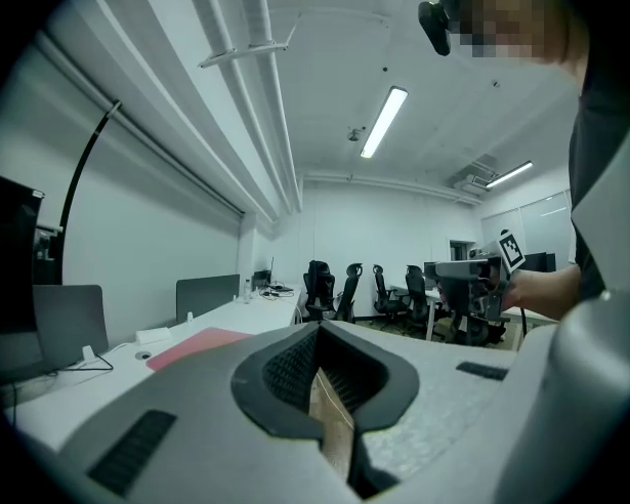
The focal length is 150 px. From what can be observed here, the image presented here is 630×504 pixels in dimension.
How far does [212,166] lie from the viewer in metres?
0.95

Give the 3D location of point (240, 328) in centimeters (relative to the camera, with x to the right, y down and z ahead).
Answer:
(-42.5, 43.8, 79.0)

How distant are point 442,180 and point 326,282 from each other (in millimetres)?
4012

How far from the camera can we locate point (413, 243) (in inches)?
120.83

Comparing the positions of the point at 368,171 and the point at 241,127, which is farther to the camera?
the point at 368,171

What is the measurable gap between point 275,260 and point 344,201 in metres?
1.87

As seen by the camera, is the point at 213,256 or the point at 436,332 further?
the point at 436,332

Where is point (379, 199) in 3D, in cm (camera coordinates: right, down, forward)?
(140.7, -114.6, 312.3)

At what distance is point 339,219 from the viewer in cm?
307.7

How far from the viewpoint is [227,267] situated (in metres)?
1.70

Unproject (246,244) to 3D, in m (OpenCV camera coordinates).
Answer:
(-0.912, -0.098, 1.961)

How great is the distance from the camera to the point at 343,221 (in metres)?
3.08

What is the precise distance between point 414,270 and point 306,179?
2492 mm

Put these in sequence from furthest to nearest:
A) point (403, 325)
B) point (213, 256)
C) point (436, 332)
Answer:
point (403, 325) → point (436, 332) → point (213, 256)

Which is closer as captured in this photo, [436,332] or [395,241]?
[436,332]

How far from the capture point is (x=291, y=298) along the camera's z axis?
5.498 ft

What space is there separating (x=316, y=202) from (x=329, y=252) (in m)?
1.07

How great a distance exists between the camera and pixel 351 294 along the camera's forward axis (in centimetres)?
180.7

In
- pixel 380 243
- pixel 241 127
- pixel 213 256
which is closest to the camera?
pixel 241 127

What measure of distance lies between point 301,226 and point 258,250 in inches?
43.69

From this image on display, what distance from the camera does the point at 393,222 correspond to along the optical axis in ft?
10.14

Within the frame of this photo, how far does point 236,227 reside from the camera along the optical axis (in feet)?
6.13

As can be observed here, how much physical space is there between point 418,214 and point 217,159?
3.82m
